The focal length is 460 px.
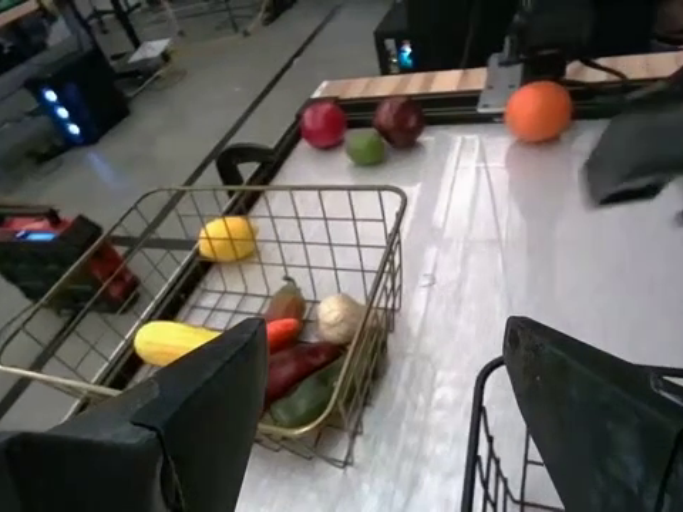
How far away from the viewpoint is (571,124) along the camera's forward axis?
23.97 inches

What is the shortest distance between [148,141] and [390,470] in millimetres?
3237

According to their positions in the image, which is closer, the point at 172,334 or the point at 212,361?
the point at 212,361

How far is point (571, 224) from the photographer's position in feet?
1.577

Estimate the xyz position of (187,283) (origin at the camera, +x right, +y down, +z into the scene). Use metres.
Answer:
(-0.182, 0.033, 0.543)

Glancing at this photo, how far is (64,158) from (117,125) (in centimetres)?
45.7

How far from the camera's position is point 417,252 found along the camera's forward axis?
501 mm

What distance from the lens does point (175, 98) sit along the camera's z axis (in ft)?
11.803

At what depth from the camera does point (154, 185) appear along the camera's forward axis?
263.7cm

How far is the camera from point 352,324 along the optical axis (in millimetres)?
403

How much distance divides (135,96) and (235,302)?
4.000 meters

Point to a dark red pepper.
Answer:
[296,366]

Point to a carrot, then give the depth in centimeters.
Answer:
(285, 332), 39.2 centimeters

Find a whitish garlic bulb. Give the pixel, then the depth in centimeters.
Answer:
[339,316], 40.5 centimeters

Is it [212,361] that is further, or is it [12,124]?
[12,124]

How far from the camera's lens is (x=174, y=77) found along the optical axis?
3.984 metres

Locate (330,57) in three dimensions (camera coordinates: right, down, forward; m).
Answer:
(-0.081, -1.493, 3.472)

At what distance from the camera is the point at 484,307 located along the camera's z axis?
42.8 centimetres

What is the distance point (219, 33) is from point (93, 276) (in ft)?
12.275

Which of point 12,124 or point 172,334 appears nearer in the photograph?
point 172,334
